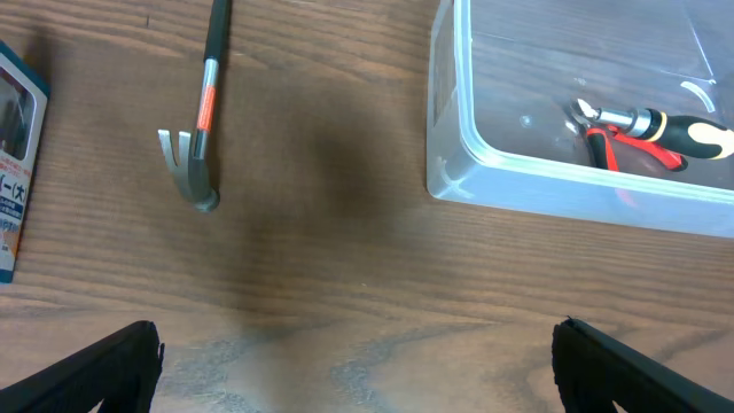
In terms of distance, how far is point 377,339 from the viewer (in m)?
0.242

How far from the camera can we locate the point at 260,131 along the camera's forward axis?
27.0cm

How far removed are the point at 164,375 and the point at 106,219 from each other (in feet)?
0.631

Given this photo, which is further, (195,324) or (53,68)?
(53,68)

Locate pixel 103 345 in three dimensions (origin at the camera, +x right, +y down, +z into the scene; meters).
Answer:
(-0.053, 0.028, 0.074)

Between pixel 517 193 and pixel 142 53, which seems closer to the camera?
pixel 517 193

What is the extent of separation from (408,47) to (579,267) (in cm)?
22.4

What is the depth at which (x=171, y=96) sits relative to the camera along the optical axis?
0.266 m

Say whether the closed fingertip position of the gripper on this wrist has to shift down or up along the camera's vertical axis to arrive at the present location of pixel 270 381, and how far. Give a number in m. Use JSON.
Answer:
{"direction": "down", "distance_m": 0.072}

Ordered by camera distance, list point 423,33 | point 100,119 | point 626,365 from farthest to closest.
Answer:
point 423,33 → point 100,119 → point 626,365

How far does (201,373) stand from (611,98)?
0.395 metres

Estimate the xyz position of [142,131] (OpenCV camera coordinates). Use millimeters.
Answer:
(-157, -52, 255)

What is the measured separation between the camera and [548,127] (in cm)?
31.4

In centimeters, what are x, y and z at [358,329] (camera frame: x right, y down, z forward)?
(-0.7, 8.0, 24.2)

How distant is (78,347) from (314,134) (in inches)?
7.73

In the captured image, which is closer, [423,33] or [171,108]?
[171,108]

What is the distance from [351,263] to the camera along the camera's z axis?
25.4cm

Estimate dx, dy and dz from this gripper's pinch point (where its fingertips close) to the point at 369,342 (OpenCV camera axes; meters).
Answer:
(0.001, 0.054, 0.146)

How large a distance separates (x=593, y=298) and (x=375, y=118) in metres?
0.213

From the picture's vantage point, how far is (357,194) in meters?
0.269

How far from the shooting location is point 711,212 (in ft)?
0.763

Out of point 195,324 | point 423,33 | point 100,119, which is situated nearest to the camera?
point 195,324

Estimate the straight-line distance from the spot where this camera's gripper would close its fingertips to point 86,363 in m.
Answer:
0.059

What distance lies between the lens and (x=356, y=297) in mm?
248

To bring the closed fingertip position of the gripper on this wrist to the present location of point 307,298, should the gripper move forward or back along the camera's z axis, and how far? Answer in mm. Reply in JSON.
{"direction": "forward", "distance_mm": 147}

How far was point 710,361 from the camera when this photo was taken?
277 millimetres

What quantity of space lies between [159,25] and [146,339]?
282 millimetres
